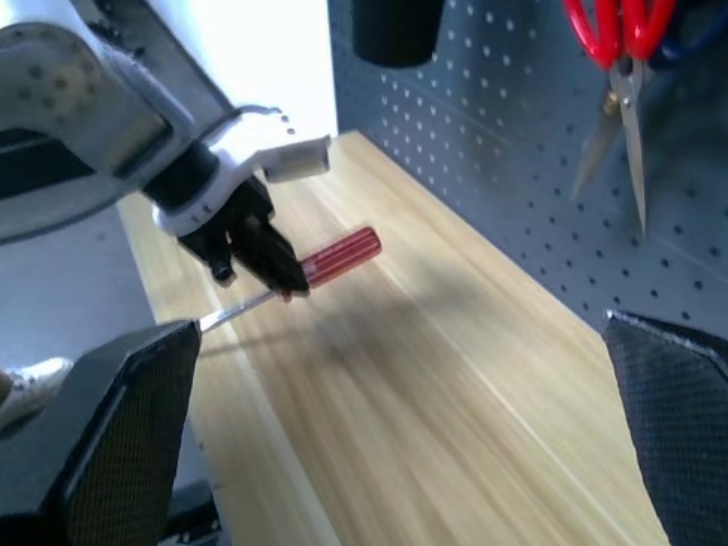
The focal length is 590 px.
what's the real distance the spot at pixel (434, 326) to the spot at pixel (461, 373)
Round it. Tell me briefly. Around 0.05 m.
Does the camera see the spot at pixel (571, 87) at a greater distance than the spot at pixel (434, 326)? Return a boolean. False
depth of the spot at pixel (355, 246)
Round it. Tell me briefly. Roughly 0.40 m from the viewpoint.
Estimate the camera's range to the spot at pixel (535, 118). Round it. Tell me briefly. 0.41 m or so.
